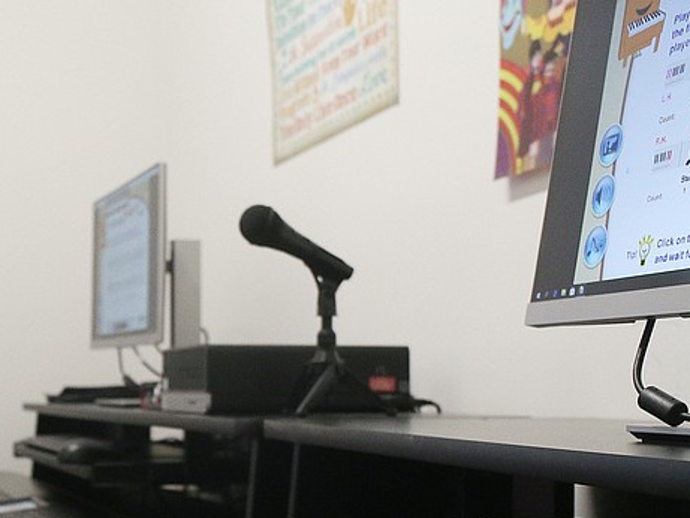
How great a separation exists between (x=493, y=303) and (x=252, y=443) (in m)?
0.49

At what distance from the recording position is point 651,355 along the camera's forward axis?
4.18 feet

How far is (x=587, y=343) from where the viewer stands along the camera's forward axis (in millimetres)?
1349

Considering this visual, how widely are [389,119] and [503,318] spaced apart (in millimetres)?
477

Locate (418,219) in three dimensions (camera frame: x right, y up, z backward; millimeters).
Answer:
(111, 59, -1736)

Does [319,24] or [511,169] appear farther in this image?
[319,24]

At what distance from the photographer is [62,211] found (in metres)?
2.93

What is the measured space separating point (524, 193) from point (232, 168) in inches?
46.2

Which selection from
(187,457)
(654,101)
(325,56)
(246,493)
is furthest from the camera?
(325,56)

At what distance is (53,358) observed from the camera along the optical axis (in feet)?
9.43

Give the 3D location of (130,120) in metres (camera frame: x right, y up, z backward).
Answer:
(-0.61, 0.39, -3.03)

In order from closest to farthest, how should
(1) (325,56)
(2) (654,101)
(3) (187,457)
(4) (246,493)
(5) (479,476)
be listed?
(2) (654,101)
(5) (479,476)
(4) (246,493)
(3) (187,457)
(1) (325,56)

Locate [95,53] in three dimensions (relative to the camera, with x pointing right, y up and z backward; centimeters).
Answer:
(-71, 58, -303)

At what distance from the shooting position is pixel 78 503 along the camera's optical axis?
1.96m

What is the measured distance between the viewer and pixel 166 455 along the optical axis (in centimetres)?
183

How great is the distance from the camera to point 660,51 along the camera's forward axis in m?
0.90

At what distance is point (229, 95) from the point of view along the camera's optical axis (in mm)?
2586

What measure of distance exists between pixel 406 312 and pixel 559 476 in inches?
42.2

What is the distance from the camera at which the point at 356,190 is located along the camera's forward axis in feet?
6.33

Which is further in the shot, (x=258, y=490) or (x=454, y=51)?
(x=454, y=51)

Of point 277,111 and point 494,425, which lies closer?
point 494,425

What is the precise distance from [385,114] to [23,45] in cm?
151

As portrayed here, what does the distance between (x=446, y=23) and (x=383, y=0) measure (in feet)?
0.68
